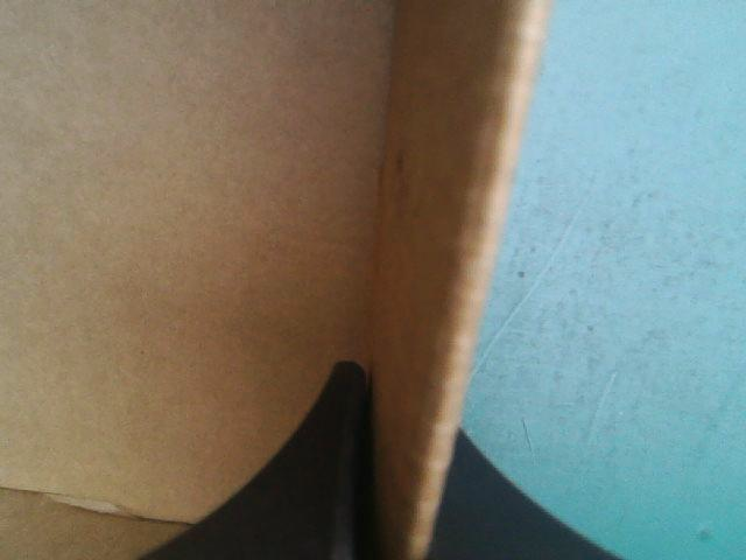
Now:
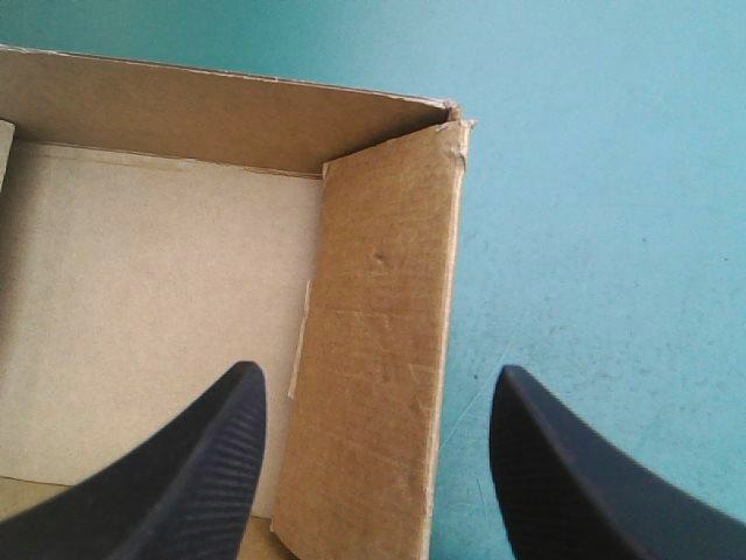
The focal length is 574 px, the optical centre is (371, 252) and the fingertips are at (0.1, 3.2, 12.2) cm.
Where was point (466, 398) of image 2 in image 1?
[507, 305]
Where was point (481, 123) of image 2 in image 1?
out of view
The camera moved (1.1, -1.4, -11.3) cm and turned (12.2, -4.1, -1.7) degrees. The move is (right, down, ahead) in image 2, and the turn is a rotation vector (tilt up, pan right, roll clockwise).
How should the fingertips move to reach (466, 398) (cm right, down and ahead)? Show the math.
In image 1: (507, 305)
Lens distortion: small
With the camera's turn undone = (507, 305) rotated by (-12.2, 4.1, 1.7) degrees = (555, 440)
Parallax in x = 555 − 466 = 89 px
Pixels from centre = 555 − 371 = 184 px
Depth = (focal length × move right − pixels from centre × move ahead) ÷ parallax = (574 × 1.1 − 184 × (-11.3)) ÷ 89 = (631.4 − (-2079.2)) ÷ 89 = 2710.6 ÷ 89 = 30.5 cm
Right of the camera = (x − centre x) × depth ÷ focal length = (466 − 371) × 30.5 ÷ 574 = 5.0 cm
Down from the camera = (y − centre y) × depth ÷ focal length = (398 − 252) × 30.5 ÷ 574 = 7.8 cm
Offset = (right, down, depth) − fingertips = (5.0, 7.8, 30.5) − (0.1, 3.2, 12.2) = (4.9, 4.6, 18.3) cm
Between the fingers? no
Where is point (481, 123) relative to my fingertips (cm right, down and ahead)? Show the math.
In image 1: out of view, so can't triangulate
Depth ≈ 32.4 cm
Right of the camera = (x − centre x) × depth ÷ focal length = (481 − 371) × 32.4 ÷ 574 = 6.2 cm
Down from the camera = (y − centre y) × depth ÷ focal length = (123 − 252) × 32.4 ÷ 574 = -7.3 cm
Offset = (right, down, depth) − fingertips = (6.2, -7.3, 32.4) − (0.1, 3.2, 12.2) = (6.1, -10.5, 20.2) cm
Between the fingers? no
